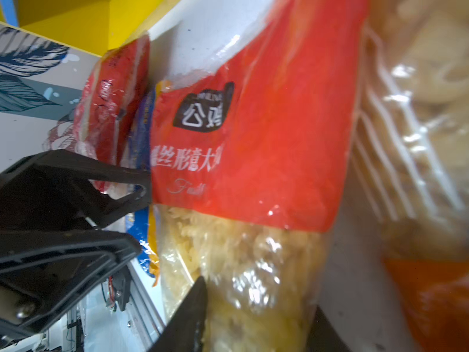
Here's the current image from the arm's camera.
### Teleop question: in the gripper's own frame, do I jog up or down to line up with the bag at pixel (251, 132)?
up

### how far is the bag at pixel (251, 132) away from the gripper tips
6.8 centimeters

